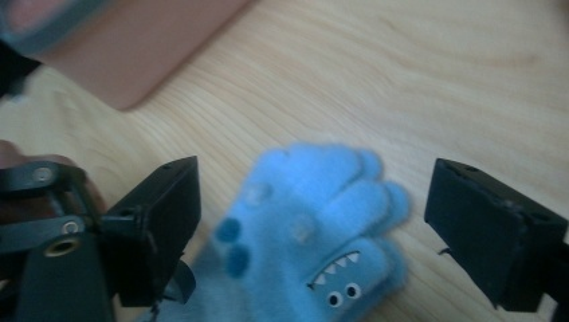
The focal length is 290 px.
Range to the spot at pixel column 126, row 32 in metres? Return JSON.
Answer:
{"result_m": 0.220}
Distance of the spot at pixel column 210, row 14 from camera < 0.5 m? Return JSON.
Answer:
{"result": true}
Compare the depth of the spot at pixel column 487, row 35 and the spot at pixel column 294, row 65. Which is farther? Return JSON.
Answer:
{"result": "spot at pixel column 294, row 65"}
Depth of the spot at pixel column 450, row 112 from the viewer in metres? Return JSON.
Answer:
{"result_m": 0.152}
